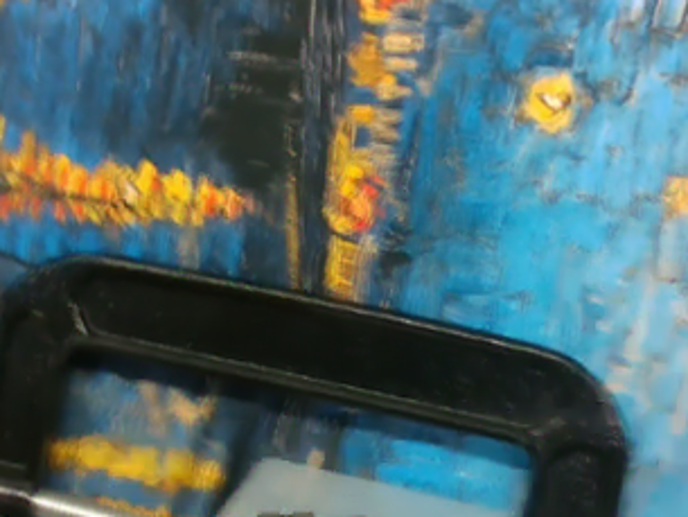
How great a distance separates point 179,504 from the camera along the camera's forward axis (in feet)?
1.600

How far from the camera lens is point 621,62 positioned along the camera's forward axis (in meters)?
0.448

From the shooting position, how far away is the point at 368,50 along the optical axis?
457mm

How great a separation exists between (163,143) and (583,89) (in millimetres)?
191

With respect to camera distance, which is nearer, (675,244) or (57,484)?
(675,244)

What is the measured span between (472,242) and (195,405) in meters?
0.151

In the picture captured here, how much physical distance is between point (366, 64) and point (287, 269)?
10.0 centimetres

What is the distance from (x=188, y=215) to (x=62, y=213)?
62 mm

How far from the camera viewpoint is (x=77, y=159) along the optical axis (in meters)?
0.475

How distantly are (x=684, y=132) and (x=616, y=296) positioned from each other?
77 millimetres

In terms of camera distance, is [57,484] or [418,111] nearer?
[418,111]

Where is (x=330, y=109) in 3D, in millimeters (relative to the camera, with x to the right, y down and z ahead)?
(-6, -68, 461)

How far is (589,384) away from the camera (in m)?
0.452

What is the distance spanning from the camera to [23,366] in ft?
1.560

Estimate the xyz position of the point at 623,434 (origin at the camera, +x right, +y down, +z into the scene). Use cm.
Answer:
(12.2, 7.7, 45.3)

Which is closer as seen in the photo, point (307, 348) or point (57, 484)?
point (307, 348)

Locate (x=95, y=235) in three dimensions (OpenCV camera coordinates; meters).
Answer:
(-0.118, -0.011, 0.478)

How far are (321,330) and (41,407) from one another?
139 millimetres

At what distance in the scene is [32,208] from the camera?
0.480 metres

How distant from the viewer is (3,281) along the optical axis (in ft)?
1.589

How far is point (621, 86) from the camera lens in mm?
449
